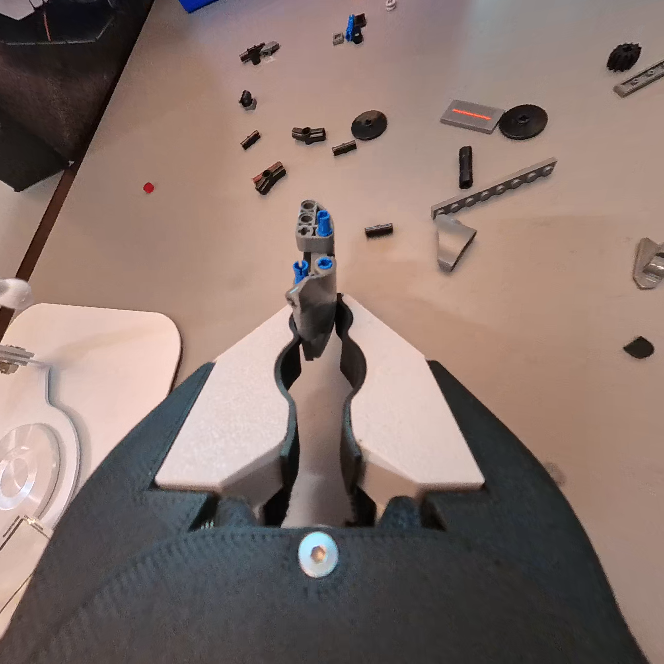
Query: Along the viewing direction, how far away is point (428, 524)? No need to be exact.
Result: 0.06 m
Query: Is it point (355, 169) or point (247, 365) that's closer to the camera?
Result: point (247, 365)
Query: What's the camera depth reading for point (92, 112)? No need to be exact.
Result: 0.31 m
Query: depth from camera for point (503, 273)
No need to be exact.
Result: 0.17 m
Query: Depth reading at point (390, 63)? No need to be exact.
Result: 0.23 m
